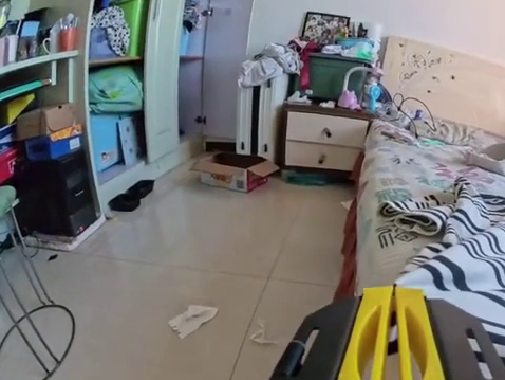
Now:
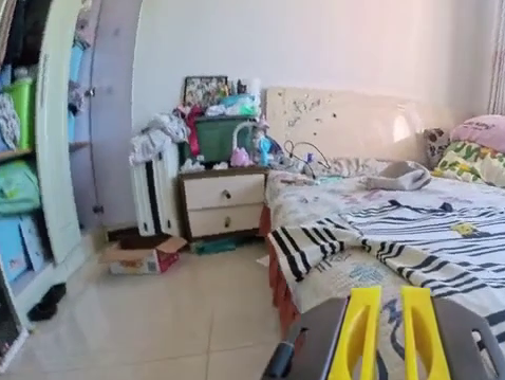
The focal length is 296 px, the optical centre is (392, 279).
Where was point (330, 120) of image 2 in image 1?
[447, 81]
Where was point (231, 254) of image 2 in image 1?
[319, 190]
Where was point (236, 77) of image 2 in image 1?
[358, 20]
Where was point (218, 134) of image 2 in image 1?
[330, 73]
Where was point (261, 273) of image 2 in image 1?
[341, 216]
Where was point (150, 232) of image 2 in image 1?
[246, 152]
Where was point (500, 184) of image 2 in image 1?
out of view
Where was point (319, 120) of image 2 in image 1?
[436, 78]
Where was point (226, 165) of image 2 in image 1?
[333, 104]
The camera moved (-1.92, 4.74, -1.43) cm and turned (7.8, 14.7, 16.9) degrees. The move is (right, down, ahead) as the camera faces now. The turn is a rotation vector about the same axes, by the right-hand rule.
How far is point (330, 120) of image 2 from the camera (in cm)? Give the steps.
Same point in image 1: (447, 81)
Lens distortion: too large to triangulate
Depth ~ 212.5 cm
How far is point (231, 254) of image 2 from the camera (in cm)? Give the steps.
Same point in image 1: (319, 190)
Lens distortion: too large to triangulate
Depth ~ 166.7 cm
